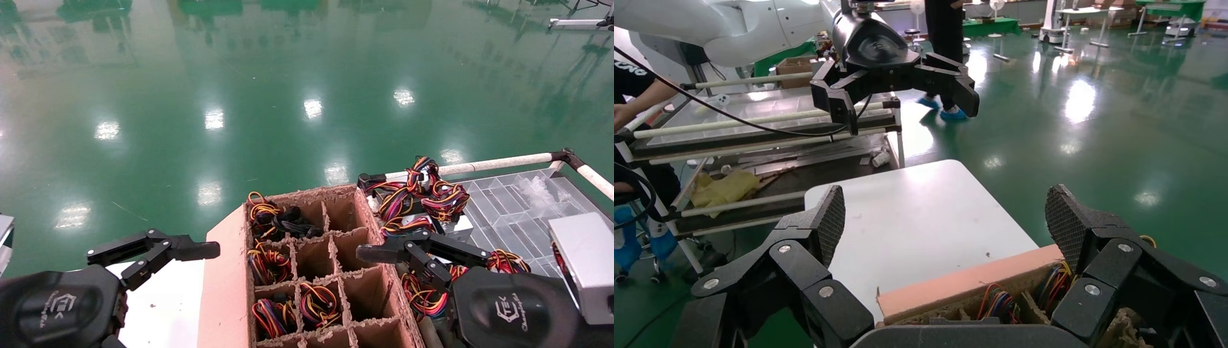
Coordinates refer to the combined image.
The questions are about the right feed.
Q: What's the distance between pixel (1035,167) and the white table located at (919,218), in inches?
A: about 72.1 inches
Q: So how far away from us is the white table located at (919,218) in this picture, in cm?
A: about 85.9 centimetres
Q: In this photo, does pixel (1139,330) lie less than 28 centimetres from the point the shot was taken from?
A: no
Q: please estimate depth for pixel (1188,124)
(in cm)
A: about 297.2 centimetres
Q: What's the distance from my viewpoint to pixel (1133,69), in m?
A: about 4.423 metres
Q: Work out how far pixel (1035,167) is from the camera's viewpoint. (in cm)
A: about 245.4 centimetres
